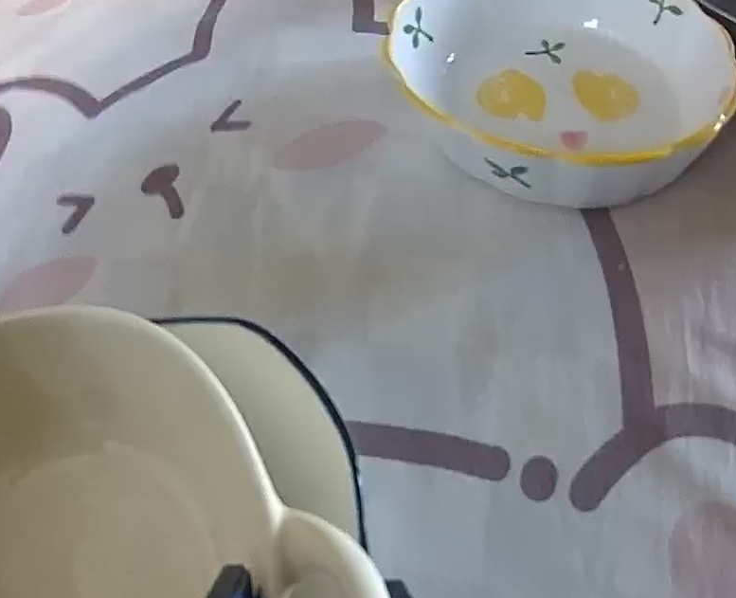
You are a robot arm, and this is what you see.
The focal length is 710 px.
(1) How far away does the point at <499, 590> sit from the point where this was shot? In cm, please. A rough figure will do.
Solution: 20 cm
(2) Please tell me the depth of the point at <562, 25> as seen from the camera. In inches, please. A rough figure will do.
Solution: 13 in
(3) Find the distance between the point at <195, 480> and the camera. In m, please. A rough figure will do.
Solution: 0.17 m
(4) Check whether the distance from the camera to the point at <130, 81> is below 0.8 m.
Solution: yes
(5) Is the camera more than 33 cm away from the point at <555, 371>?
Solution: no
